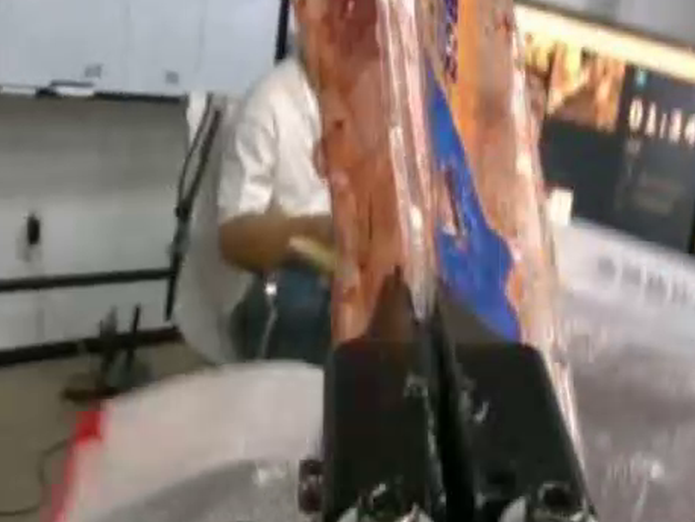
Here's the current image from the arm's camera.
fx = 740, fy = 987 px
Find the distance between the surface at x=150, y=343 and the camera.
~318.9 cm

Find the distance between the surface at x=169, y=116 and the camera.
~312.2 cm

Find the distance between the surface at x=14, y=246 and the camera.
~283.1 cm

Find the distance between the surface at x=676, y=287 and the camera.
~31.1 cm

Find the distance between the surface at x=371, y=129 and the camera.
~16.2 cm

Find the distance between the surface at x=595, y=257 and the camera.
~32.6 cm

Is the surface at x=671, y=363 more than 10 cm from where the picture was taken? (yes/no)
yes

